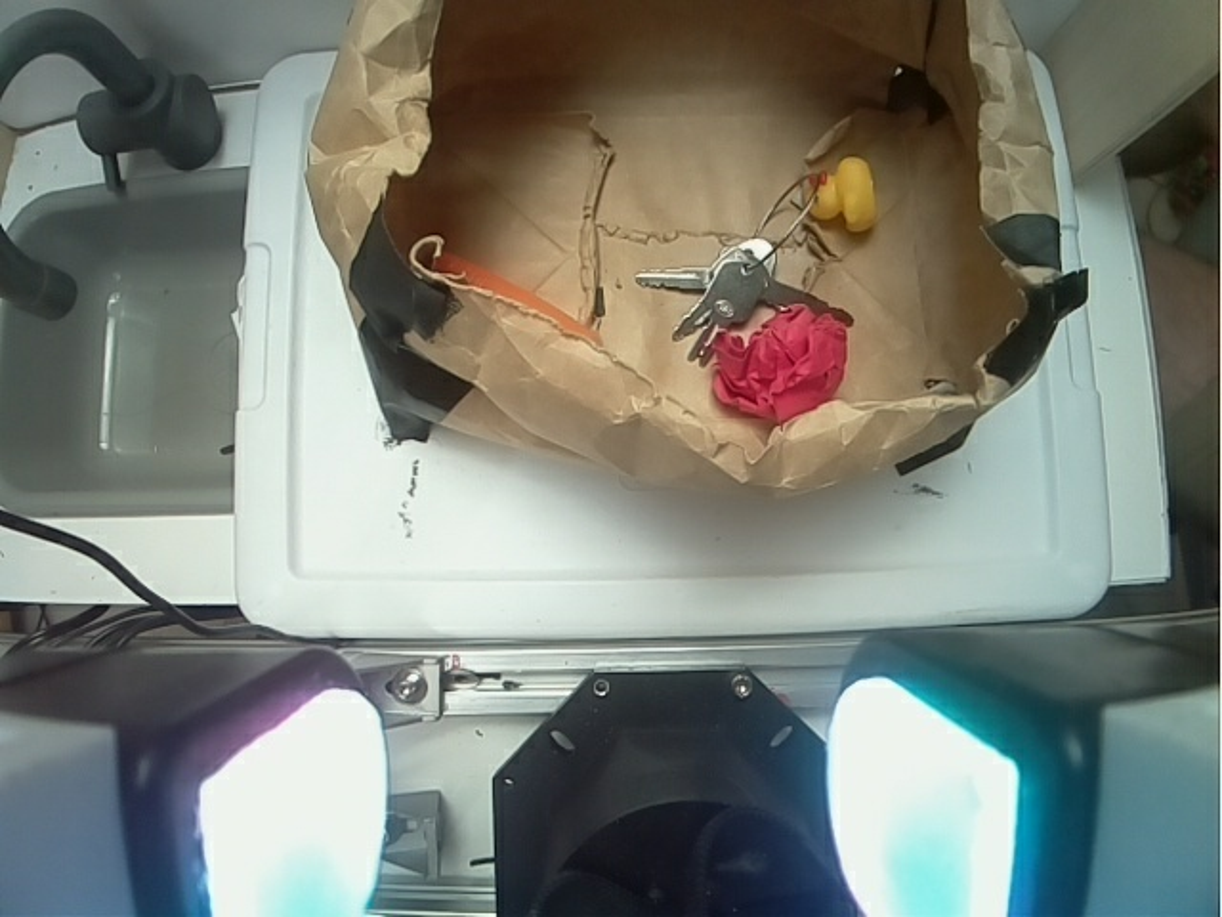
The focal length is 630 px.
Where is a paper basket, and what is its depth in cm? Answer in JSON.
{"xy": [554, 373], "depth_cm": 17.0}
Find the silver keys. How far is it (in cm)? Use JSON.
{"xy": [722, 289], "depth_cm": 28.6}
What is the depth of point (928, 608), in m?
0.28
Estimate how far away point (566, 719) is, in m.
0.26
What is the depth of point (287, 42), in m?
0.30
